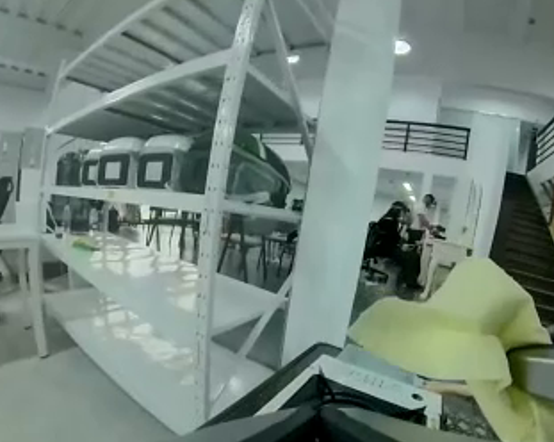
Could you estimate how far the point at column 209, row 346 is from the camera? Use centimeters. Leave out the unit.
76.5
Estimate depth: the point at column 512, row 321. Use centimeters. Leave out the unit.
11.7
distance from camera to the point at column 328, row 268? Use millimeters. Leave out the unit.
1045
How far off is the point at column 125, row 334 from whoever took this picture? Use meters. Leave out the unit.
1.560
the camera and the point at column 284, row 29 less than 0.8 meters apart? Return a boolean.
false
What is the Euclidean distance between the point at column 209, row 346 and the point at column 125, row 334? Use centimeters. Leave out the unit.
116.6
